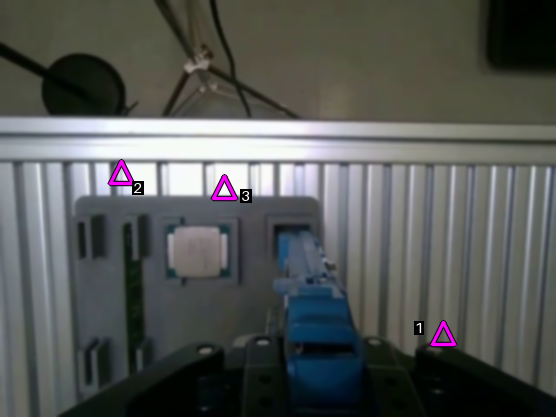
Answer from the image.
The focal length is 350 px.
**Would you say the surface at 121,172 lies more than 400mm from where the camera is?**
no

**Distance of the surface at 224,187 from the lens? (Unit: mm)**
approx. 305mm

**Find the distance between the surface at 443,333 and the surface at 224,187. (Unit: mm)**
approx. 251mm

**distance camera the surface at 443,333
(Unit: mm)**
approx. 330mm

